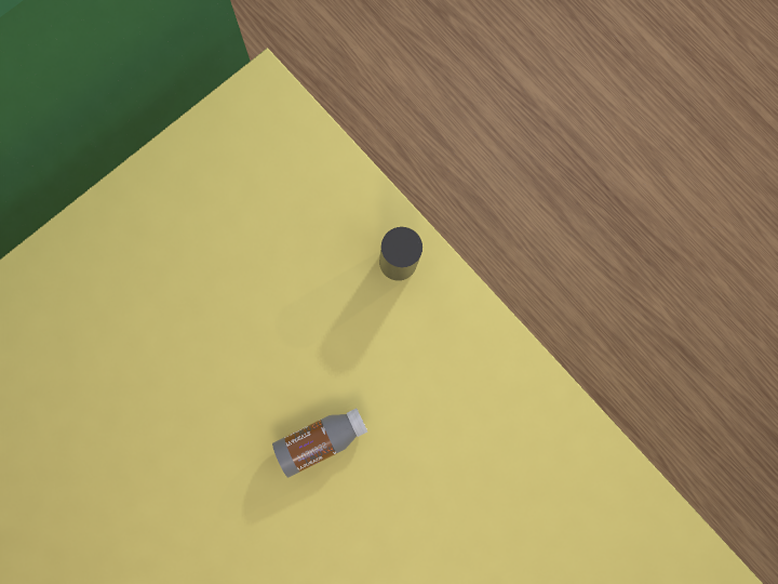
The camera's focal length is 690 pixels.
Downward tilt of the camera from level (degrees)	80
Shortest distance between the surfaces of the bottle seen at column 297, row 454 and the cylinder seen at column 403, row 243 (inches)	6.3
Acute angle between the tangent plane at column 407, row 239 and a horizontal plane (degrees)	0
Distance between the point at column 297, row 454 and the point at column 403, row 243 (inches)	10.3
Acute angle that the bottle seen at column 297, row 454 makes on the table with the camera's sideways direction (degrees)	26
